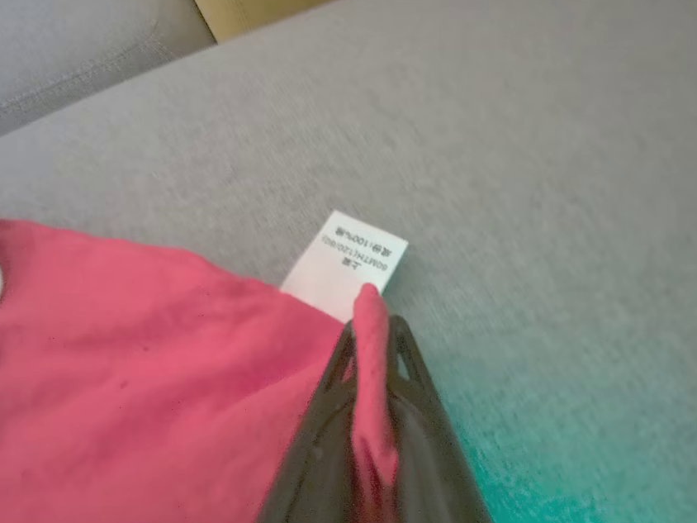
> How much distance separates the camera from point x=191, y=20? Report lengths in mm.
435
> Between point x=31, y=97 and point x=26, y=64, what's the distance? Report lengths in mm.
35
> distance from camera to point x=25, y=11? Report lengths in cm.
43.9
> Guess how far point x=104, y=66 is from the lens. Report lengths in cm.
40.0
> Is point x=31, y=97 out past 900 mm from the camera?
No.
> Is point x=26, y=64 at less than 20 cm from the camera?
No.
